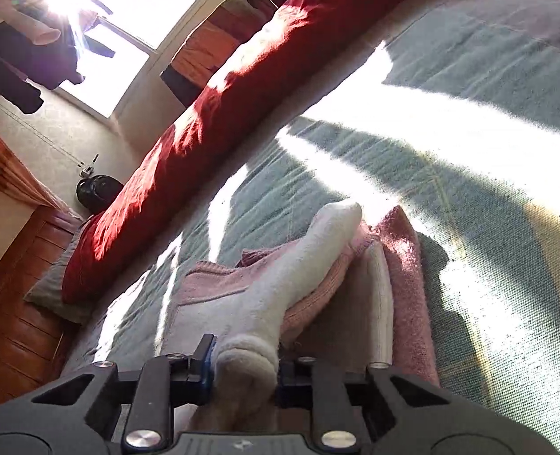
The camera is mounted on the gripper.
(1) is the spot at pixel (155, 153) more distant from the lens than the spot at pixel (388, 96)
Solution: yes
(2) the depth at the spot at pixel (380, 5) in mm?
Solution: 593 mm
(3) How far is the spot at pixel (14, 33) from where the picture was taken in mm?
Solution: 1149 mm
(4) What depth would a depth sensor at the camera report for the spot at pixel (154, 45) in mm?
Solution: 2158 mm
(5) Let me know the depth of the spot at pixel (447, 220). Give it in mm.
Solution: 225 mm
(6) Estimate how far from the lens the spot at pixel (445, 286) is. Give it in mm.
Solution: 197 mm
